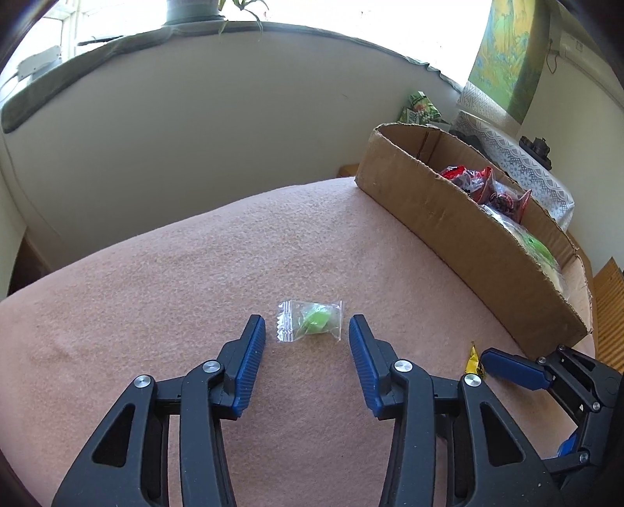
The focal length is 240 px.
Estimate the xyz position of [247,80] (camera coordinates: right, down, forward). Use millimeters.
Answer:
(-130, -384, 403)

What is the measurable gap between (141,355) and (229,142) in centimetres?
52.2

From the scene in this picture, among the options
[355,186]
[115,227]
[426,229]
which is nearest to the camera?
[426,229]

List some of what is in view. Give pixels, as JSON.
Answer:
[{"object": "clear-wrapped green candy", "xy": [311, 321]}]

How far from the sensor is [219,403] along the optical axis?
6.5 cm

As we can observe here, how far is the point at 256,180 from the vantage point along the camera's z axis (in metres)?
0.625

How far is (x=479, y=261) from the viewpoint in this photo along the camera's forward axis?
0.476 ft

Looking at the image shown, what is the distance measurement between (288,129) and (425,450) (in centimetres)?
64.7

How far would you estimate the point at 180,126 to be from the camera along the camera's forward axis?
1.313 ft

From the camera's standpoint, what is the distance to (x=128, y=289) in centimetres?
12.3

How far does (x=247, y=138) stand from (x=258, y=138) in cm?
3.2

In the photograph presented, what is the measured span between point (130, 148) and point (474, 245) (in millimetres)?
579

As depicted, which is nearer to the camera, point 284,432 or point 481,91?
point 284,432

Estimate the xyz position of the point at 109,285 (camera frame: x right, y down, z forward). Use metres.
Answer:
(-0.134, 0.018, 0.120)

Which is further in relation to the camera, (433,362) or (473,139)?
(473,139)

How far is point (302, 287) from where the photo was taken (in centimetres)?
14.6

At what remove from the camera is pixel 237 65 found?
0.364 metres

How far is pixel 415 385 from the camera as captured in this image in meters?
0.066
